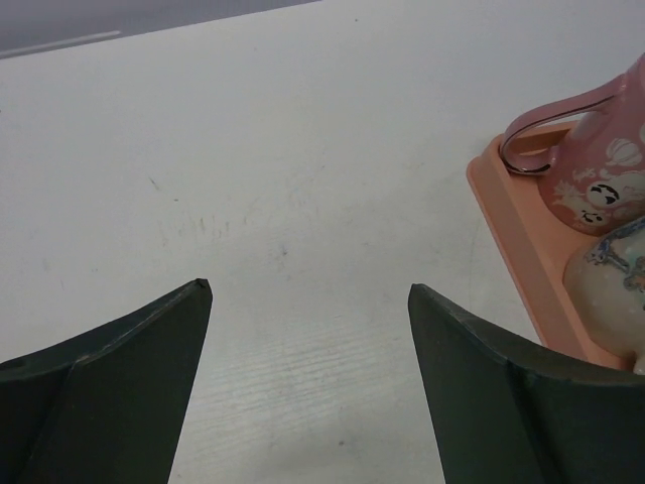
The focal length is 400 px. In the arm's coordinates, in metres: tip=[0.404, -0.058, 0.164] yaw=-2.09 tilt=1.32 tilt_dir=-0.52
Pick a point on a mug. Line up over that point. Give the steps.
Mug: pixel (592, 182)
Going straight down, the gripper lands at: (314, 359)
Offset right in the image ≈ 0.191 m
Offset up in the image ≈ 0.109 m
Image right, in the arm's axes = (cos(yaw), sin(yaw)) = (cos(-2.09), sin(-2.09)) = (-0.496, -0.868)
Image up, in the arm's axes = (-sin(yaw), cos(yaw)) = (0.868, -0.496)
Move = offset right × image right + offset up × image up = 0.191 × (-0.496, -0.868) + 0.109 × (0.868, -0.496) = (0.000, -0.220) m
New position = tip + move = (0.404, -0.058) + (0.000, -0.220) = (0.404, -0.278) m
Length of the move = √(0.000² + (-0.220)²) = 0.220 m
Lined up already (within 0.02 m)? 0.220 ≥ 0.02, so no
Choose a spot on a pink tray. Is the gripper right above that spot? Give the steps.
Pink tray: pixel (536, 244)
Going straight down, the gripper lands at: (314, 359)
Offset right in the image ≈ 0.160 m
Offset up in the image ≈ 0.077 m
Image right, in the arm's axes = (cos(yaw), sin(yaw)) = (cos(-2.09), sin(-2.09)) = (-0.496, -0.868)
Image up, in the arm's axes = (-sin(yaw), cos(yaw)) = (0.868, -0.496)
Move = offset right × image right + offset up × image up = 0.160 × (-0.496, -0.868) + 0.077 × (0.868, -0.496) = (-0.013, -0.177) m
New position = tip + move = (0.404, -0.058) + (-0.013, -0.177) = (0.391, -0.235) m
Length of the move = √((-0.013)² + (-0.177)²) = 0.177 m
Lined up (within 0.02 m)? 0.177 ≥ 0.02, so no
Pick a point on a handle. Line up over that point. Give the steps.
Handle: pixel (536, 163)
Going straight down, the gripper lands at: (314, 359)
Offset right in the image ≈ 0.176 m
Offset up in the image ≈ 0.148 m
Image right, in the arm's axes = (cos(yaw), sin(yaw)) = (cos(-2.09), sin(-2.09)) = (-0.496, -0.868)
Image up, in the arm's axes = (-sin(yaw), cos(yaw)) = (0.868, -0.496)
Move = offset right × image right + offset up × image up = 0.176 × (-0.496, -0.868) + 0.148 × (0.868, -0.496) = (0.041, -0.226) m
New position = tip + move = (0.404, -0.058) + (0.041, -0.226) = (0.445, -0.284) m
Length of the move = √(0.041² + (-0.226)²) = 0.230 m
Lined up already (within 0.02 m)? 0.230 ≥ 0.02, so no
